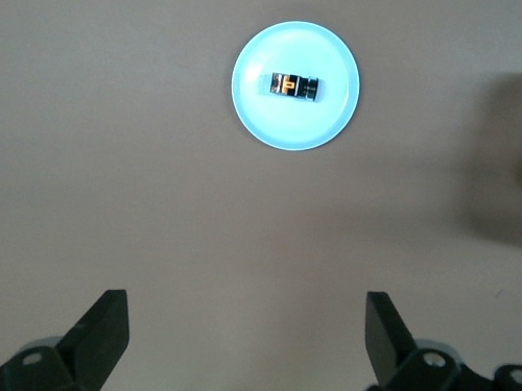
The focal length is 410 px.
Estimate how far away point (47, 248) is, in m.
0.67
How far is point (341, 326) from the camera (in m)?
0.66
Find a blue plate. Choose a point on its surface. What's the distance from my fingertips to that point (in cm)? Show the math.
Where the fingertips would meet: at (247, 313), depth ≈ 16.4 cm
Blue plate: at (303, 49), depth ≈ 59.0 cm
Forward = object depth − fingertip depth = 59.0 − 16.4 = 42.6 cm
Right of the fingertips ≈ 5.5 cm
Down from the fingertips ≈ -22.5 cm
Total distance = √(forward² + right² + down²) = √(42.6² + 5.5² + (-22.5)²) = 48.5 cm
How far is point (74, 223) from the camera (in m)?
0.66
